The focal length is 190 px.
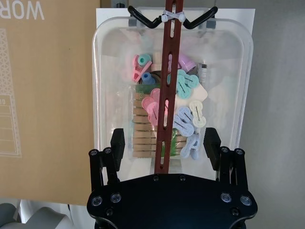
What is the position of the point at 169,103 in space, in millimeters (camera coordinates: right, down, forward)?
(22, -13, 228)

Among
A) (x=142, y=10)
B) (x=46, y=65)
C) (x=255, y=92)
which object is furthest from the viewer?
(x=255, y=92)

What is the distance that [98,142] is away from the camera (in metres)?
0.264

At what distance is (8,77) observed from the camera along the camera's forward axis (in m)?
0.448

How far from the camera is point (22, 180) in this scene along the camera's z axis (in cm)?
52.2

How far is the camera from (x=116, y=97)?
1.280ft

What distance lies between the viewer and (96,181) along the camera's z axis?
0.435ft

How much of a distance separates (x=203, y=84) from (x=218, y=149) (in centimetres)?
24.9

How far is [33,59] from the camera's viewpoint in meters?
0.433

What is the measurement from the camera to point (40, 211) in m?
0.560

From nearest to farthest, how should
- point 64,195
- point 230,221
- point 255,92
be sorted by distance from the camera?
point 230,221
point 64,195
point 255,92

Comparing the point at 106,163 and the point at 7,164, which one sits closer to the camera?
the point at 106,163

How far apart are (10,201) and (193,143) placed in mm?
641

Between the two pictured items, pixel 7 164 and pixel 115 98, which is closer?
pixel 115 98

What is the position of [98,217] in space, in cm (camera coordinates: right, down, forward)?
(-2.8, 5.4, 9.9)

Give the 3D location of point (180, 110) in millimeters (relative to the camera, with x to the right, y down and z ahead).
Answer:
(57, -8, 375)

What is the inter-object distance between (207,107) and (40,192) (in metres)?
0.510

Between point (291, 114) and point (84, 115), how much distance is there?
999 millimetres

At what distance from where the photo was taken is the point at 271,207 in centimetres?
108.3

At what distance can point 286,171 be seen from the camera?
102.7cm

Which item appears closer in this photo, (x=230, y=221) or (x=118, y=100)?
(x=230, y=221)

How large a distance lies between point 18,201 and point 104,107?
0.600m
